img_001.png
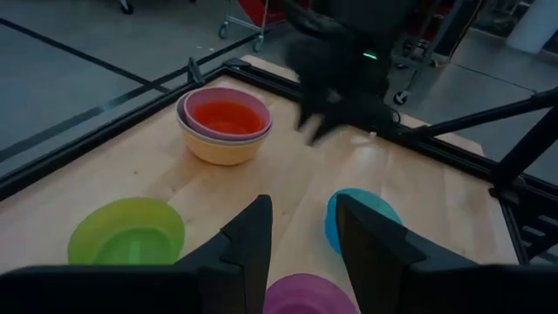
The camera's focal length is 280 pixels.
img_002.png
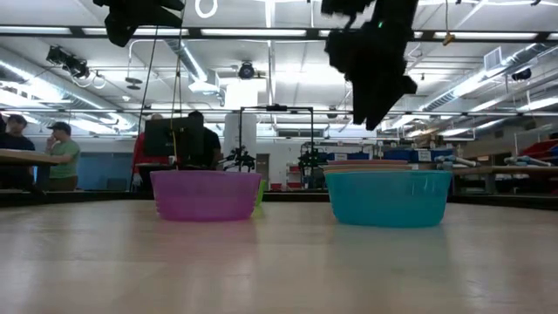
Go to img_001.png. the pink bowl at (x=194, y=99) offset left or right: left: 163mm
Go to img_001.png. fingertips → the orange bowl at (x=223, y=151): 367mm
